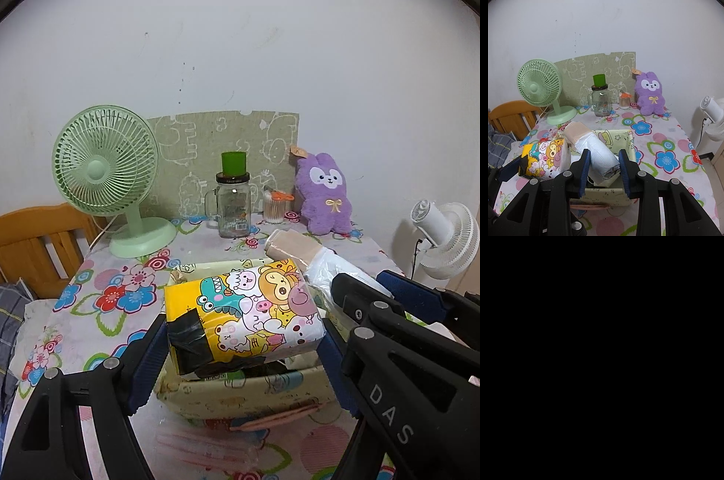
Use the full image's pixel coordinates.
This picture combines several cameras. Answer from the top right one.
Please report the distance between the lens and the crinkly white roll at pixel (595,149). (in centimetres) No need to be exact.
~12 cm
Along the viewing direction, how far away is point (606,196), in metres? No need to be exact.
~0.14 m
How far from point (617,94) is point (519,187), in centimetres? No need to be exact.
~62 cm
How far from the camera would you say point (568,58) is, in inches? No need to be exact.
~20 in
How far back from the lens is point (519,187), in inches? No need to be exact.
~9 in
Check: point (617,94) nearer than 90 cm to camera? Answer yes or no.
yes
